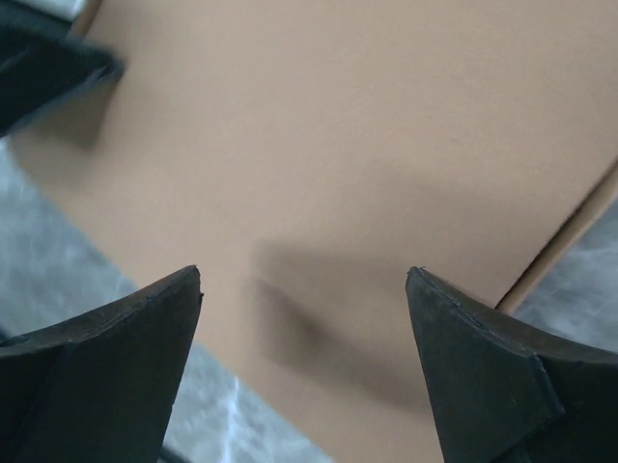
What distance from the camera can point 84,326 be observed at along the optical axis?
86 millimetres

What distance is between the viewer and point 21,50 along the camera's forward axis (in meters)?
0.169

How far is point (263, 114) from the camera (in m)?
0.176

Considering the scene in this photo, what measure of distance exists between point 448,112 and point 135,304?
0.126 metres

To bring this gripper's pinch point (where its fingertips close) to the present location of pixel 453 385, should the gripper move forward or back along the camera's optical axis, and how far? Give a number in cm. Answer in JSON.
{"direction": "back", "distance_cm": 5.0}

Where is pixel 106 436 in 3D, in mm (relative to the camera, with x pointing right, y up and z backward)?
(-47, -46, -84)

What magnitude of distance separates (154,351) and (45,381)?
43mm

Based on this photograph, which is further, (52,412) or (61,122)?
(61,122)

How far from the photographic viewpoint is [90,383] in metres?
0.078

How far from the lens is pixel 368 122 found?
15.7cm

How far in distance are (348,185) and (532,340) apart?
10.0cm

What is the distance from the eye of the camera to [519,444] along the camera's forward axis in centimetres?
7.0

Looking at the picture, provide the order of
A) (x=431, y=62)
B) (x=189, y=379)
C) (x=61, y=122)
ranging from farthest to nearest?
(x=189, y=379), (x=61, y=122), (x=431, y=62)

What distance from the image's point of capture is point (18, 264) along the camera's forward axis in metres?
0.313

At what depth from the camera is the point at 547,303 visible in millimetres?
207

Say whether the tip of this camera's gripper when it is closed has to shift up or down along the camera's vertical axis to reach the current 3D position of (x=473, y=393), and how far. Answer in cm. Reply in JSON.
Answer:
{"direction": "down", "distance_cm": 1.9}

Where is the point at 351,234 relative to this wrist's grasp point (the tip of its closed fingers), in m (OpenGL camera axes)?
(0.021, 0.016, -0.015)

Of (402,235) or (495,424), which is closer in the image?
(495,424)

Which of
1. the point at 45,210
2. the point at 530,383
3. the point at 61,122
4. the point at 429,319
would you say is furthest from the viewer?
the point at 45,210

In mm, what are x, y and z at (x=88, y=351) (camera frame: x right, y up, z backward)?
(-47, -25, -77)

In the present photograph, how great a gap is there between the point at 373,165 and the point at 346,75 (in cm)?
3.9

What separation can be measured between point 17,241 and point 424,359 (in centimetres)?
34.0

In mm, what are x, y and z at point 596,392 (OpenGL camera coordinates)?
(36, -21, -49)

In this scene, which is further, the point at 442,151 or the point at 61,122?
the point at 61,122

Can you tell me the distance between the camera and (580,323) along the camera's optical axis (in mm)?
203

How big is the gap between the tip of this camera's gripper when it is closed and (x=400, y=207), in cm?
4.8

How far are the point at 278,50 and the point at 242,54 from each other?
0.062 feet
